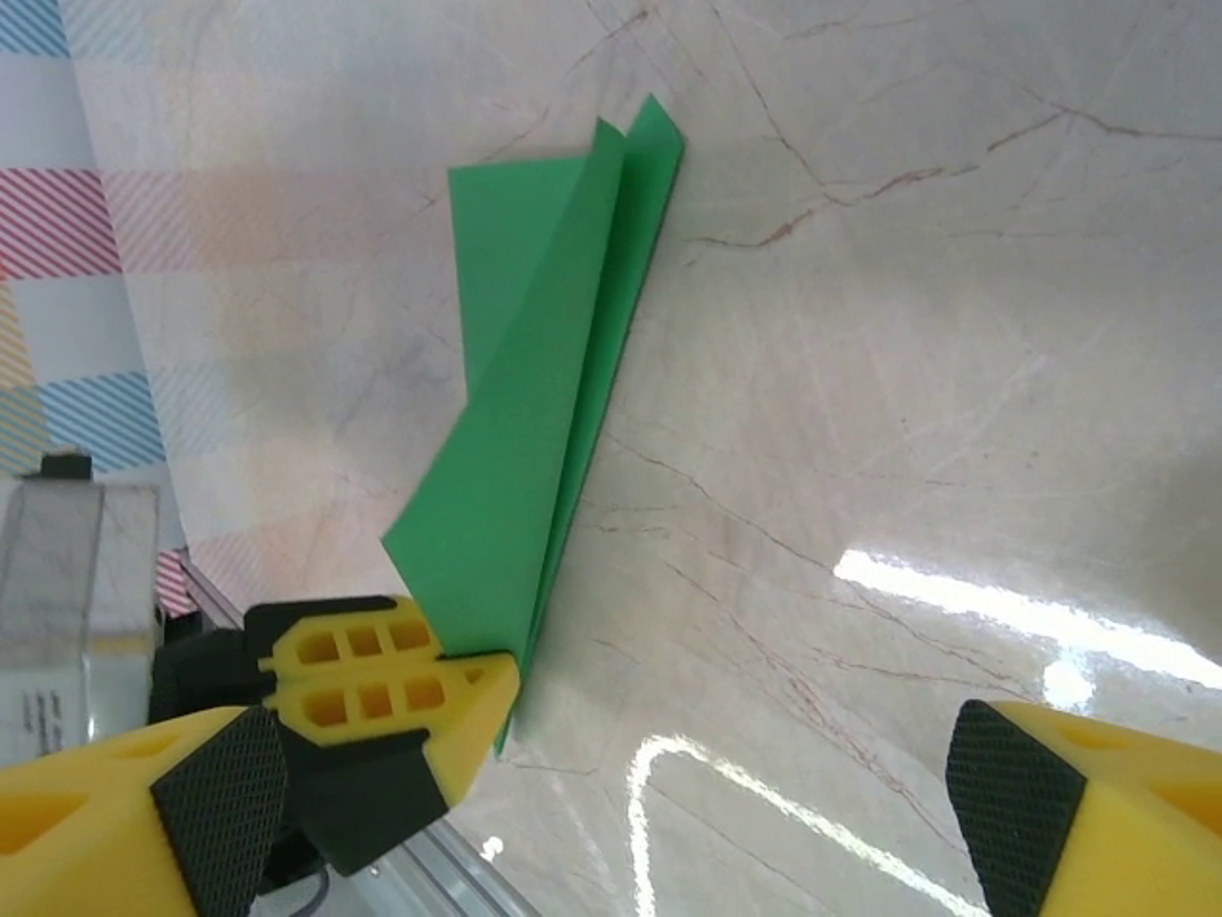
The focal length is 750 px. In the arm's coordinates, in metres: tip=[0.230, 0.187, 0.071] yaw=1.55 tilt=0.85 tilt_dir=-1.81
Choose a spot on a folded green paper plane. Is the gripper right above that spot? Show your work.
Folded green paper plane: at (545, 365)
Where the gripper would land: (884, 581)
Offset right in the image ≈ -0.075 m
Offset up in the image ≈ 0.032 m
Image right, in the arm's axes = (cos(yaw), sin(yaw)) = (cos(1.55), sin(1.55)) = (0.021, 1.000)
Image up, in the arm's axes = (-sin(yaw), cos(yaw)) = (-1.000, 0.021)
Move = offset right · image right + offset up · image up = -0.075 · (0.021, 1.000) + 0.032 · (-1.000, 0.021) = (-0.034, -0.074) m
Goal = tip + move = (0.230, 0.187) + (-0.034, -0.074) = (0.196, 0.113) m
Distance to move = √((-0.034)² + (-0.074)²) = 0.081 m
Lined up (within 0.02 m)? 0.081 ≥ 0.02, so no
